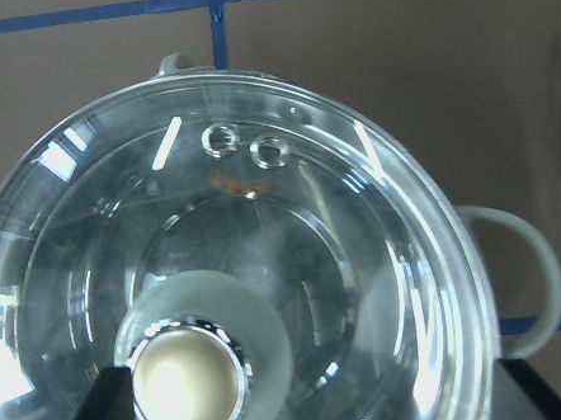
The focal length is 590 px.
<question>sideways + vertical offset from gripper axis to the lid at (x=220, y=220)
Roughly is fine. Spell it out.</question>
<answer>thirty-seven millimetres left; eight millimetres up</answer>
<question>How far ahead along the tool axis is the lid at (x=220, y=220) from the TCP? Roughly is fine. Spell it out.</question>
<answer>one hundred seventy millimetres</answer>
